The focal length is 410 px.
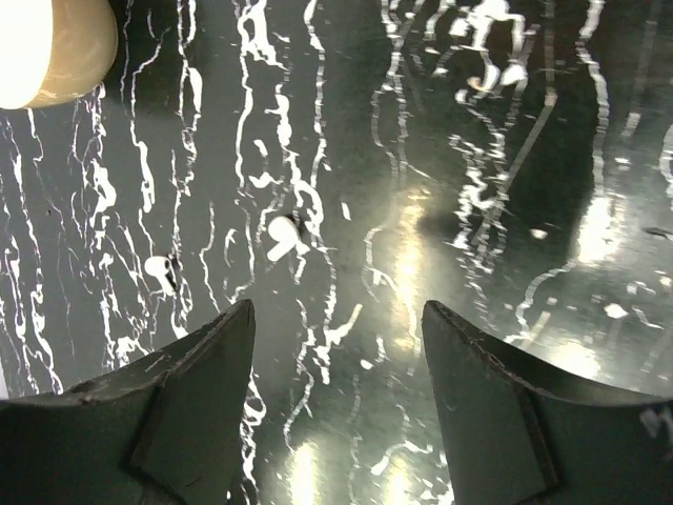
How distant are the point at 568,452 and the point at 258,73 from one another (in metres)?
0.248

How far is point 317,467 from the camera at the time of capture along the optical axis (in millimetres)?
294

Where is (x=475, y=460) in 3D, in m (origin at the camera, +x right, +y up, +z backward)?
(0.030, -0.045, -0.091)

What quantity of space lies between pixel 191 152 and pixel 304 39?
0.110 meters

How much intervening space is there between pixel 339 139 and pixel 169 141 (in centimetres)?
13.4

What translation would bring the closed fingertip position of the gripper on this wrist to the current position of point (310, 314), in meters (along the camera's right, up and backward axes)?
(-0.018, -0.017, -0.118)

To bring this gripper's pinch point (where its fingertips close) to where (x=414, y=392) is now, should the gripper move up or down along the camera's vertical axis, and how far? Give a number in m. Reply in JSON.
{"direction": "down", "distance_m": 0.061}

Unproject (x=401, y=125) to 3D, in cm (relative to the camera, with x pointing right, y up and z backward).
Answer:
(3.1, 6.8, -21.4)

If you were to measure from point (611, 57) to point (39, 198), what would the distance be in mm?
447

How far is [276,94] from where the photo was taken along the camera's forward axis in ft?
0.799

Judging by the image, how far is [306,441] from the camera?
29.3cm

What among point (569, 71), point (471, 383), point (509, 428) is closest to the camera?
point (509, 428)

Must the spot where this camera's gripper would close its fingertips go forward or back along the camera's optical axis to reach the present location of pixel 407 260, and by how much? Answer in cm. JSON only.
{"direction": "forward", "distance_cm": 7.9}

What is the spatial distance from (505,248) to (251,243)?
0.159m

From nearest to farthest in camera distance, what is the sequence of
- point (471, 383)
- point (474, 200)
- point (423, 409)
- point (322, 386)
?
point (471, 383) < point (474, 200) < point (423, 409) < point (322, 386)

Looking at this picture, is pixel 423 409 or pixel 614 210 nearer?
pixel 614 210

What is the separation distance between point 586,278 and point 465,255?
56mm

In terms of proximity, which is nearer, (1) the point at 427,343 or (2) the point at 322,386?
(1) the point at 427,343

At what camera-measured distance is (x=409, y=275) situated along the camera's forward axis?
230 millimetres

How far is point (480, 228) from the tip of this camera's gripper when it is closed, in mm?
98

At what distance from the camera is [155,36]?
0.276 meters

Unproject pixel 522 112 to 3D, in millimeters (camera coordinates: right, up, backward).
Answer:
(83, 66, -188)

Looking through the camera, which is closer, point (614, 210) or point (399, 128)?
point (614, 210)

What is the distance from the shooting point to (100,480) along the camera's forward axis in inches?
2.34

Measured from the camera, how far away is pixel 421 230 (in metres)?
0.221

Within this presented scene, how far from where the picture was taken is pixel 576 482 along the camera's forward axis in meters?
0.057

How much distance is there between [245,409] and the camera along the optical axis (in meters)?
0.315
